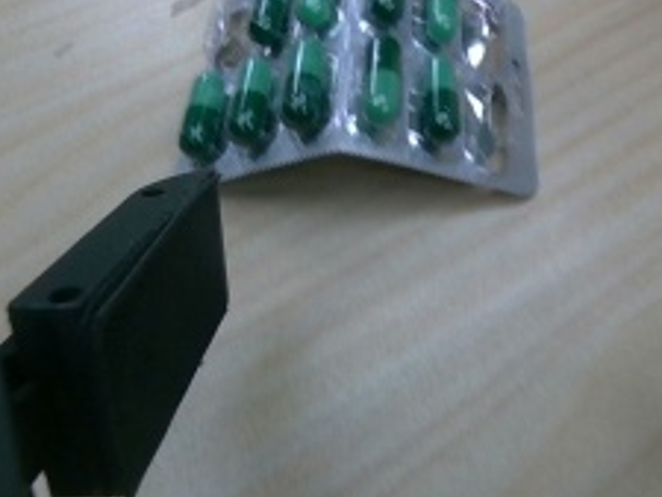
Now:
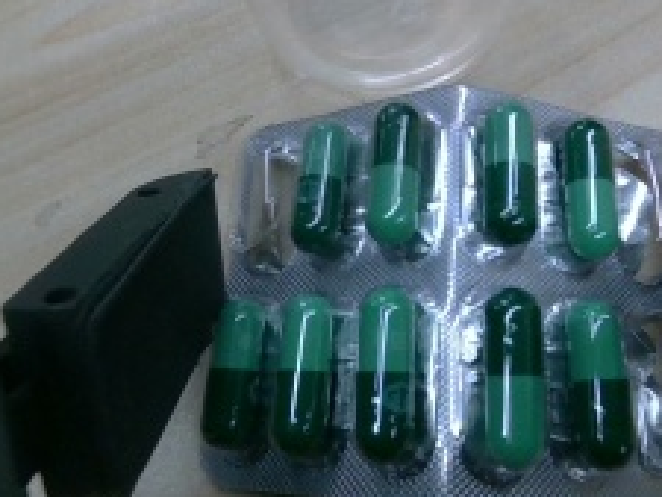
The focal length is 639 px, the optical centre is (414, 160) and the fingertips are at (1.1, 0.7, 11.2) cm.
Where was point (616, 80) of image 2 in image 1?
out of view
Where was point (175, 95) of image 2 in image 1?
out of view
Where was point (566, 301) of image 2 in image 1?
[420, 50]
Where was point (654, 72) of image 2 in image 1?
out of view
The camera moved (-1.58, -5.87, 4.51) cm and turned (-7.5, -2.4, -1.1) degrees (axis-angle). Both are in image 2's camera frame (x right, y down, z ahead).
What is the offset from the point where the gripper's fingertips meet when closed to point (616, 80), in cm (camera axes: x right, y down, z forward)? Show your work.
In image 1: out of view, so can't triangulate
Estimated depth ≈ 11.8 cm
Right of the camera = (x - centre x) * depth / focal length = (616 - 414) * 11.8 / 639 = 3.7 cm
Down from the camera = (y - centre y) * depth / focal length = (80 - 160) * 11.8 / 639 = -1.5 cm
From the fingertips = (right, down, depth) - fingertips = (3.7, -1.5, 11.8) - (1.1, 0.7, 11.2) = (2.6, -2.2, 0.6) cm
Would closing now pinch that exact spot? no
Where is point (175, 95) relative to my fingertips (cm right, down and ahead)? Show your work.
In image 1: out of view, so can't triangulate
Estimated depth ≈ 12.0 cm
Right of the camera = (x - centre x) * depth / focal length = (175 - 414) * 12.0 / 639 = -4.5 cm
Down from the camera = (y - centre y) * depth / focal length = (95 - 160) * 12.0 / 639 = -1.2 cm
From the fingertips = (right, down, depth) - fingertips = (-4.5, -1.2, 12.0) - (1.1, 0.7, 11.2) = (-5.6, -1.9, 0.8) cm
Would closing now pinch that exact spot? no
